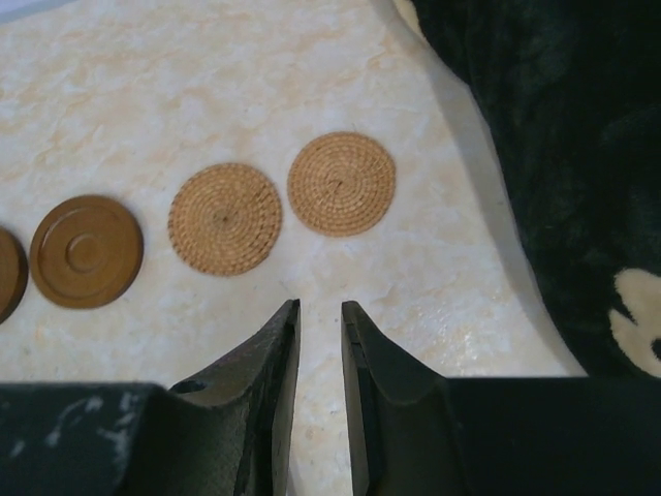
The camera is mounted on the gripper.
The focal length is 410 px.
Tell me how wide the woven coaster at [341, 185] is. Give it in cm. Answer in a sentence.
The woven coaster at [341, 185] measures 9.7 cm across.
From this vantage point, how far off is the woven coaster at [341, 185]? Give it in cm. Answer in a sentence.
The woven coaster at [341, 185] sits 36.7 cm from the camera.
